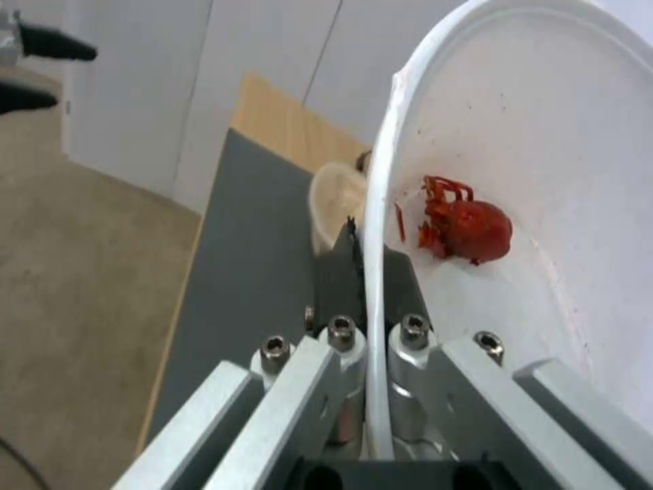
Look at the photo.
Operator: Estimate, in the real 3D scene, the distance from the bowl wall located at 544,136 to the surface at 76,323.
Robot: From the bowl wall located at 544,136 to the surface at 76,323 it is 1279 millimetres.
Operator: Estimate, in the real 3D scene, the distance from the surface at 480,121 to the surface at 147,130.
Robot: From the surface at 480,121 to the surface at 147,130 it is 1437 millimetres.
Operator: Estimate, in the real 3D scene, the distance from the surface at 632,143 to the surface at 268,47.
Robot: From the surface at 632,143 to the surface at 268,47 it is 1193 millimetres.
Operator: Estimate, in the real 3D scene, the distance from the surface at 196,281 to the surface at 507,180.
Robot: From the surface at 196,281 to the surface at 507,180 it is 372 millimetres.
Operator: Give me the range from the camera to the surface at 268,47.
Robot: Looking through the camera, the surface at 268,47 is about 1202 millimetres away.
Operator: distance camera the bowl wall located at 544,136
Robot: The distance between the lens and the bowl wall located at 544,136 is 199 millimetres.
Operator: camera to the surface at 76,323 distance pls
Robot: The distance between the camera and the surface at 76,323 comes out to 1043 millimetres.
